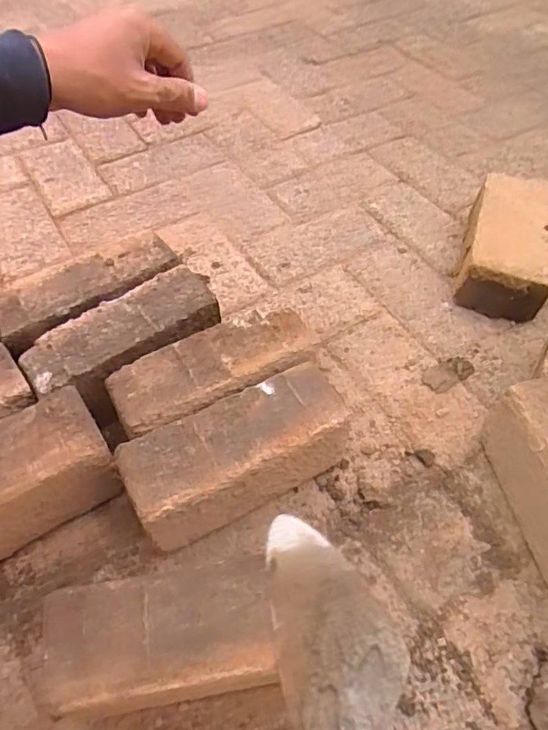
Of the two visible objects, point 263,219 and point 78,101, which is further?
point 263,219

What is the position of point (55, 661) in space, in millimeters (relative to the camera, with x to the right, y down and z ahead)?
(-153, 207, 380)

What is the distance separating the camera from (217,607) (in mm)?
402

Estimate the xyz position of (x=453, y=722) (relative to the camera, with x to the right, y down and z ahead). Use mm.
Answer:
(148, 295, 457)

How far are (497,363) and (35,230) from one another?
0.703m

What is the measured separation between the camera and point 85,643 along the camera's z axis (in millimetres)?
386

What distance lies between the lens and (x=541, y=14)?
4.419 feet

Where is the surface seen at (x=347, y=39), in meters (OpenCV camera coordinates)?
(0.172, -0.759, 1.252)

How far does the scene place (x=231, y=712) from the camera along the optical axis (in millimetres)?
455

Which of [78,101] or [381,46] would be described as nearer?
[78,101]

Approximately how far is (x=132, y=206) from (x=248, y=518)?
0.564 m

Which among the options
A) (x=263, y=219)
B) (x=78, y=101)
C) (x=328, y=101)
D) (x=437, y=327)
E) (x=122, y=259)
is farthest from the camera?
(x=328, y=101)

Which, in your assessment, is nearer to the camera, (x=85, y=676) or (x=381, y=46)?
(x=85, y=676)

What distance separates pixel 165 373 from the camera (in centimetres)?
53.4

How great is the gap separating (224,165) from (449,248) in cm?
41.8

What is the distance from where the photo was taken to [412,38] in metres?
1.276

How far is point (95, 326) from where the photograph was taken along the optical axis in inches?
22.60

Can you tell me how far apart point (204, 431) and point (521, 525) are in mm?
326

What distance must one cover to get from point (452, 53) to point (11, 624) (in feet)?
4.500

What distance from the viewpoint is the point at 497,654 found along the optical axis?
488mm

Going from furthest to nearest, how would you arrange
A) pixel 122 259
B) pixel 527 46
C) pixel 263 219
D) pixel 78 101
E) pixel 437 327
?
pixel 527 46 > pixel 263 219 > pixel 437 327 > pixel 122 259 > pixel 78 101

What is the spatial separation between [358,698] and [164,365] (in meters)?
0.332

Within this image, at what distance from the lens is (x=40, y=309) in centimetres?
58.0
